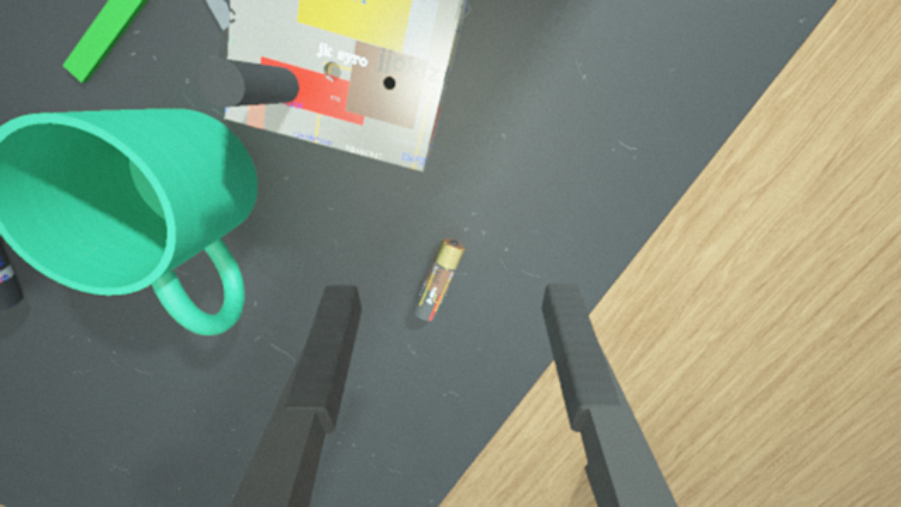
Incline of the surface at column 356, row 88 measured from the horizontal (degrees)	0 deg
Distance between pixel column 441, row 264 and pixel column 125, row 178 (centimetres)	18 cm
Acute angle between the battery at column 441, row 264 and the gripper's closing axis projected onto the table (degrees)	68 deg
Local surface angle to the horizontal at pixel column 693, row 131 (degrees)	0 deg
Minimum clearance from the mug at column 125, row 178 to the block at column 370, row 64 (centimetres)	3 cm
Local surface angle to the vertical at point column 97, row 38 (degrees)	90 deg
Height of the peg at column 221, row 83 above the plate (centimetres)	4 cm
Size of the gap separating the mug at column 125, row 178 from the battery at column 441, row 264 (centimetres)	9 cm
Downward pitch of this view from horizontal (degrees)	68 deg
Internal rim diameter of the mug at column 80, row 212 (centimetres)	7 cm
